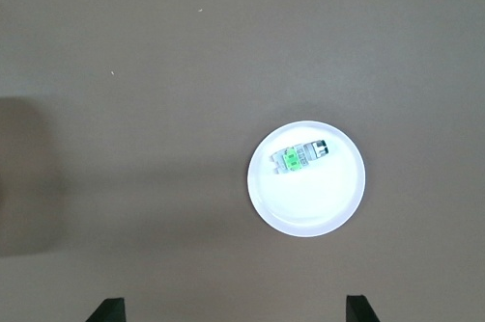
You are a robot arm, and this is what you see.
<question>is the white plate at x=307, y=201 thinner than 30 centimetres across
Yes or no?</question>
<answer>yes</answer>
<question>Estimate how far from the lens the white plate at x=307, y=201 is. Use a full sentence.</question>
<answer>The white plate at x=307, y=201 sits 0.607 metres from the camera.</answer>
